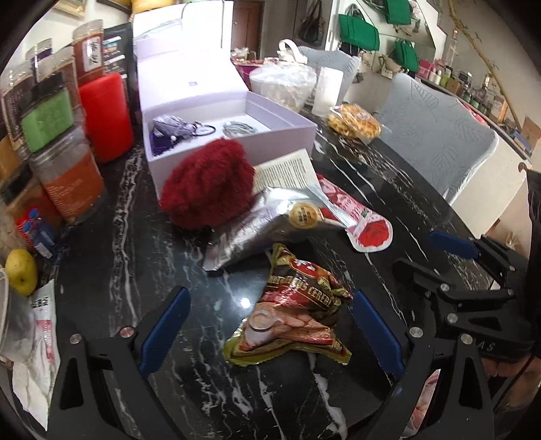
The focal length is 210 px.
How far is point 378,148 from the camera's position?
37.7 centimetres

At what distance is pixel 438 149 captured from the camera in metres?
0.439

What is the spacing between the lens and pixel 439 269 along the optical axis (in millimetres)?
188

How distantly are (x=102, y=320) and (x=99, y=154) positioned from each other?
10.92 inches

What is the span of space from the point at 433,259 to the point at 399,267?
12.8cm

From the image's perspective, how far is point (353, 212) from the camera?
21.8cm

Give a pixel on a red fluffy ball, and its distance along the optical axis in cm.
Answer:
(206,182), 13.6 cm

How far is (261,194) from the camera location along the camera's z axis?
0.537ft

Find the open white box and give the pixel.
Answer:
[236,135]

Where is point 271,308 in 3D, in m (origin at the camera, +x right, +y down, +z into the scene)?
(0.001, 0.045, 0.112)

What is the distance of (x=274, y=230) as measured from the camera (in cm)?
16.3

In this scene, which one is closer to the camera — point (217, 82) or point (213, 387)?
point (213, 387)

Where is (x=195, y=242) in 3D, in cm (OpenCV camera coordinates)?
(-7.1, 1.2, 18.9)

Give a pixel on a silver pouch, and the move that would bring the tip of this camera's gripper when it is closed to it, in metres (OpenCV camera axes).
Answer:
(270, 230), offset (0.001, -0.034, 0.030)

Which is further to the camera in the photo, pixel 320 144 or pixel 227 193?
pixel 320 144

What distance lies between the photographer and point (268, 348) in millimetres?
114

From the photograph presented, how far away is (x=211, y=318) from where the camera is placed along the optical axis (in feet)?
0.476

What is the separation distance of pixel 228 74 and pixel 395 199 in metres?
0.419

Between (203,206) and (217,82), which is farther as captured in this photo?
(217,82)

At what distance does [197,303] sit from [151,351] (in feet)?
0.298

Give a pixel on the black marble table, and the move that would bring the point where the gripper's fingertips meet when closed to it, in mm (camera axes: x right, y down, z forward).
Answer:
(142, 237), offset (-131, -27, 56)
